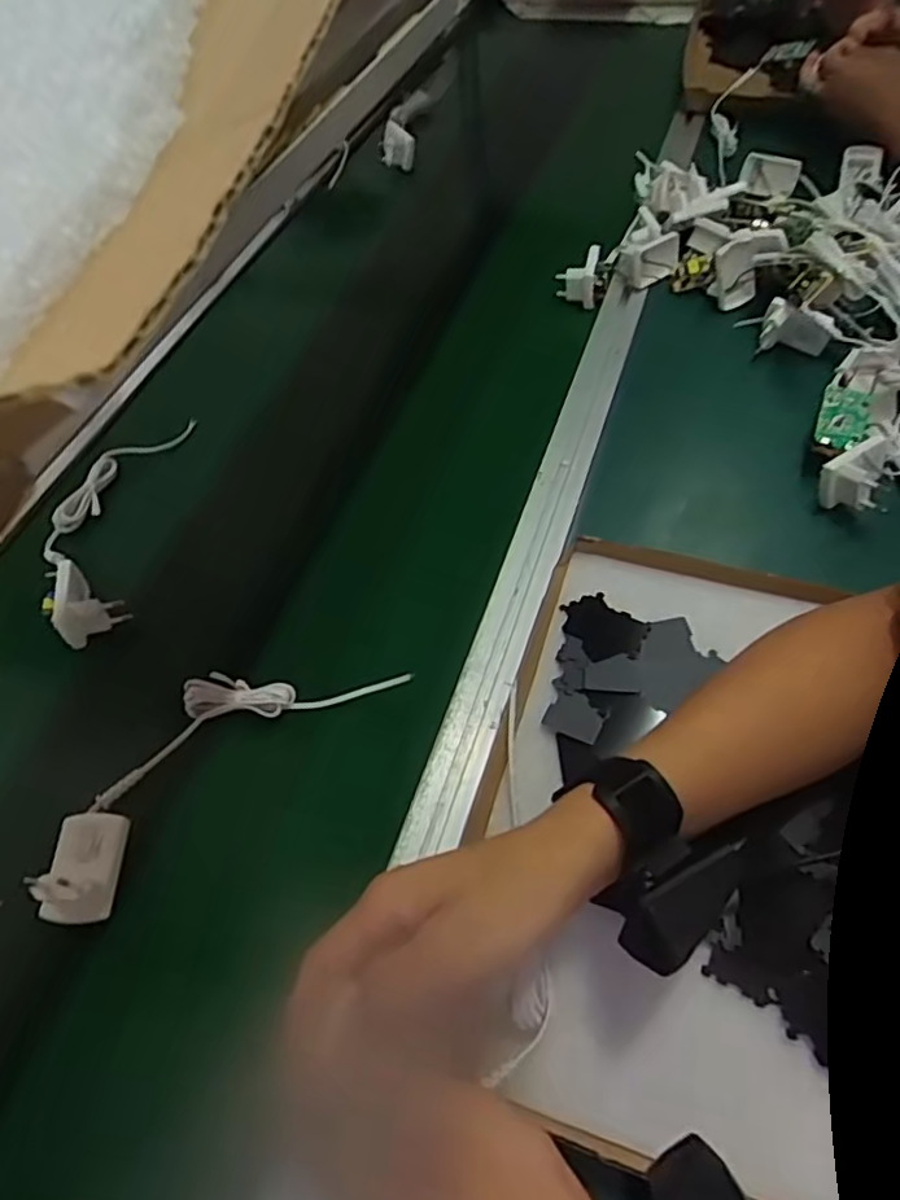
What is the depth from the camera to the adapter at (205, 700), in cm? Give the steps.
Opposite edges: (80, 926), (400, 675)
True size across the line of sight: about 26.1 cm
Apparent size = sqrt((400 - 80)^2 + (926 - 675)^2) = 407 px
Focal length: about 740 px
Distance = focal length * true size / apparent size = 740 * 26.1 / 407 = 47.5 cm
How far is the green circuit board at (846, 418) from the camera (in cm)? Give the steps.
Opposite edges: (836, 384), (836, 453)
True size across the line of sight: about 5.6 cm
Apparent size = 453 - 384 = 69 px
Distance = focal length * true size / apparent size = 740 * 5.6 / 69 = 60.1 cm
